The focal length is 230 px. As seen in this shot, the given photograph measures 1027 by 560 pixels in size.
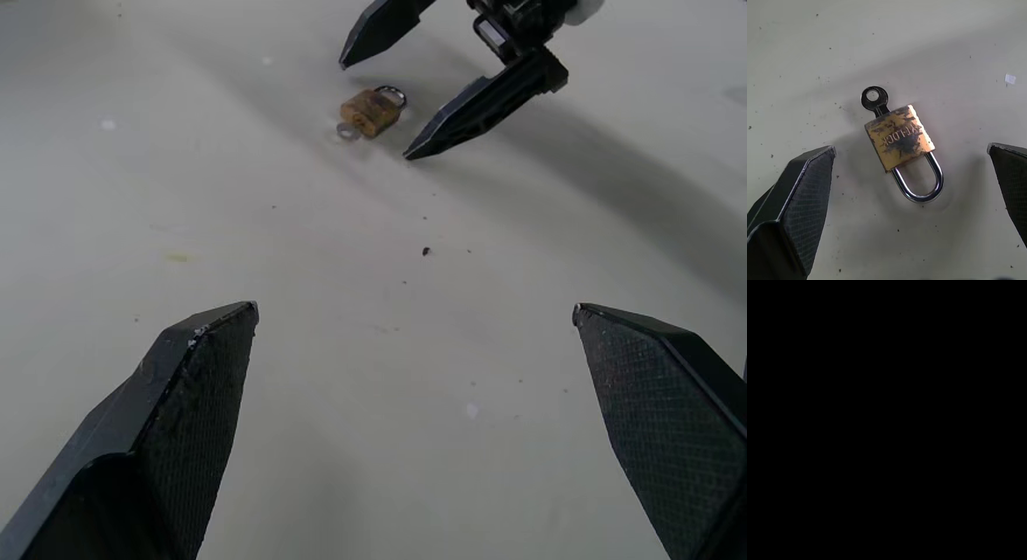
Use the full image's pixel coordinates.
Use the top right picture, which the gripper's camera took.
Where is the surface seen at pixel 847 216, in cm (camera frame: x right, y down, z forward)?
(-1.7, 3.4, 10.3)

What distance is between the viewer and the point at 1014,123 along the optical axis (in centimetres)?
11.2

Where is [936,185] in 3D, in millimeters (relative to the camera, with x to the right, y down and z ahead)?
(22, 20, 101)

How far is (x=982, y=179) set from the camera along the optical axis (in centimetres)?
10.3

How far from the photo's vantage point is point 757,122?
0.387 feet

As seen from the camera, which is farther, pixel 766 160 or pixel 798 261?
pixel 766 160

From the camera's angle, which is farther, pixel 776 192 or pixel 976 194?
pixel 976 194

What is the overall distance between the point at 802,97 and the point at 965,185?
0.091m

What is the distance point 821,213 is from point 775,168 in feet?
0.144

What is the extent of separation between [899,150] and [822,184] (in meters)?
0.034

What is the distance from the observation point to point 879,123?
0.335 feet

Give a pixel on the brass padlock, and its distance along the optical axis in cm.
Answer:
[900, 145], 9.9 cm

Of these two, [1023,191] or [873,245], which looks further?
[873,245]

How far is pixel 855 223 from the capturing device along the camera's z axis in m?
0.102

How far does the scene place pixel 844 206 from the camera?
10.4cm

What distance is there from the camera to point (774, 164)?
0.368 feet

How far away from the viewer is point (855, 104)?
0.383ft

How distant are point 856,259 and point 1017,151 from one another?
0.254ft
